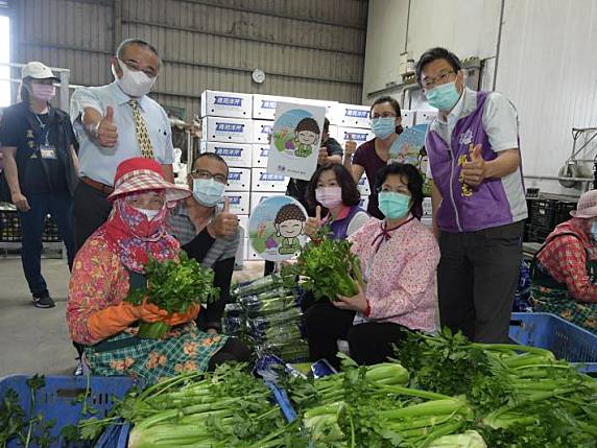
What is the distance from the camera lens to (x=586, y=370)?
6.81 ft

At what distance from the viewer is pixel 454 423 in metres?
1.34

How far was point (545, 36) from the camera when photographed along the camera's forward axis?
24.8ft

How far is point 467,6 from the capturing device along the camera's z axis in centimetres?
970

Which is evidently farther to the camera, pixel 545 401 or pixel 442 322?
pixel 442 322

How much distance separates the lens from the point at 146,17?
12.9 meters

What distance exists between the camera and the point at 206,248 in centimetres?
277

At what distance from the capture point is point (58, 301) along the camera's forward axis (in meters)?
5.00

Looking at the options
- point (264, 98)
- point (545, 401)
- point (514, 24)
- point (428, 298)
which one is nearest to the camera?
point (545, 401)

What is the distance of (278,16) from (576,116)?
9.16 m

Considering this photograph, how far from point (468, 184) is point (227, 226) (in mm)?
1298

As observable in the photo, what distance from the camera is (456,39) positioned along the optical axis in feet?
33.1

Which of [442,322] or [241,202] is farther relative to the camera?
[241,202]

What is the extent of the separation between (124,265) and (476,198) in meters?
1.72

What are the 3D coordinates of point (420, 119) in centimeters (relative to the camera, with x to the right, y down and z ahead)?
(188, -161, 744)

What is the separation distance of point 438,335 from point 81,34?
13.6m

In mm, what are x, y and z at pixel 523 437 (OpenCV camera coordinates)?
(602, 570, 1282)

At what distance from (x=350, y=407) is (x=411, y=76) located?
11.2 meters

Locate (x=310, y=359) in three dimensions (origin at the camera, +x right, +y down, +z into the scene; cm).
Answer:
(8, 86, 308)

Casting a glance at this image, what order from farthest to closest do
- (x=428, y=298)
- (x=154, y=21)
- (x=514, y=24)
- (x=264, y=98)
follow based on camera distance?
(x=154, y=21) → (x=514, y=24) → (x=264, y=98) → (x=428, y=298)

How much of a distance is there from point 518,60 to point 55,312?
794 centimetres

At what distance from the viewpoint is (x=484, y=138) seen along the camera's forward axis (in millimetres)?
2478

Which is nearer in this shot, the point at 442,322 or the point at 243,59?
the point at 442,322
